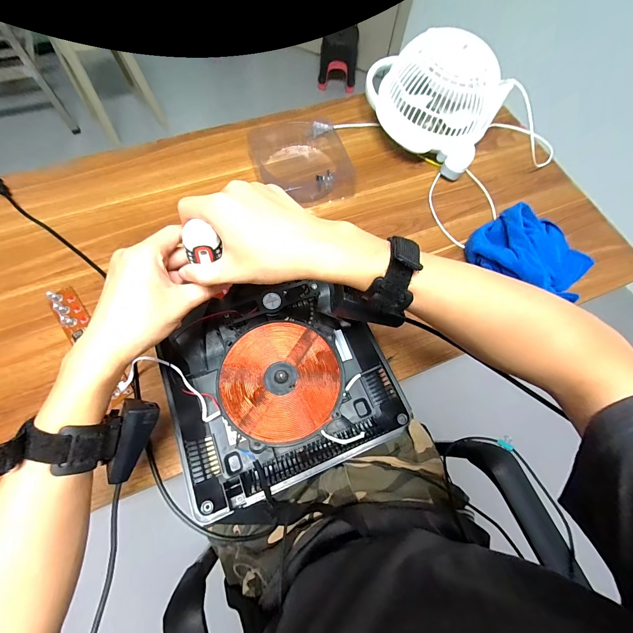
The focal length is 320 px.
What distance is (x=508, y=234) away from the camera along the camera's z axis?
53.0 centimetres

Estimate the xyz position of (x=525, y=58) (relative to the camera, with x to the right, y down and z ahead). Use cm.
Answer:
(36.9, -45.6, 56.6)

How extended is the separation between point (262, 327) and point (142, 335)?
0.592 ft

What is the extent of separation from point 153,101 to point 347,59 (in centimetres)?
112.6

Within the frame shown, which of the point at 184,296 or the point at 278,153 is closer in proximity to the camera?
the point at 184,296

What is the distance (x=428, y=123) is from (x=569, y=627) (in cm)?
68.8

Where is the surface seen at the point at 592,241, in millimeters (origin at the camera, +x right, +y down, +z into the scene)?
(527, -143, 614)

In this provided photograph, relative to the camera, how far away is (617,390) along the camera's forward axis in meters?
0.230

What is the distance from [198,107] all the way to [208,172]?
1.965 meters

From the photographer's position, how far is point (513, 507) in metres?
0.491

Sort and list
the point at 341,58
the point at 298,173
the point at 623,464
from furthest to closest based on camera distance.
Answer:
the point at 341,58 > the point at 298,173 > the point at 623,464

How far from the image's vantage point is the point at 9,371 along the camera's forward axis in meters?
0.453

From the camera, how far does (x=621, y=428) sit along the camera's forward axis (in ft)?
0.720

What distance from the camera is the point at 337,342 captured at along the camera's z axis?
0.456 m

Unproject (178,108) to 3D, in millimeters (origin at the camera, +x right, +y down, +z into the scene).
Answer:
(-913, -1376, 2123)

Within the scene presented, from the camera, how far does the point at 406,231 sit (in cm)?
58.7

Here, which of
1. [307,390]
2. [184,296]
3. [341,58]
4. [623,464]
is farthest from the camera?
[341,58]

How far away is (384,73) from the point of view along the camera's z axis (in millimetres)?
652

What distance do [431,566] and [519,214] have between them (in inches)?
20.93

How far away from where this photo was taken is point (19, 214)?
0.548 metres

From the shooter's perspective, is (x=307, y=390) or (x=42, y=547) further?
(x=307, y=390)

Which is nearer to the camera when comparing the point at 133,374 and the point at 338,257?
the point at 338,257

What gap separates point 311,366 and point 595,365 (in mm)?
280
